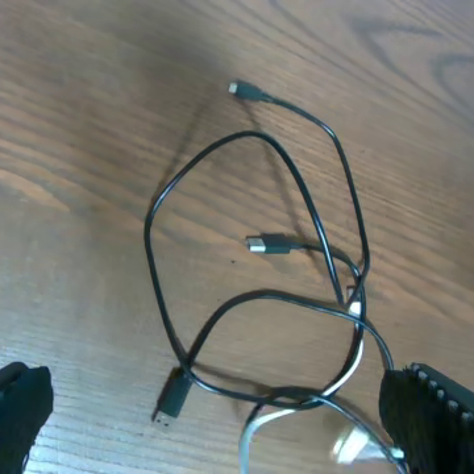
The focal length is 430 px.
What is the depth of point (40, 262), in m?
0.291
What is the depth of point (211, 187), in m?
0.337
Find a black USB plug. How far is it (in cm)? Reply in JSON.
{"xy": [178, 386], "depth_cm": 30.8}
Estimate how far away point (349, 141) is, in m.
0.385
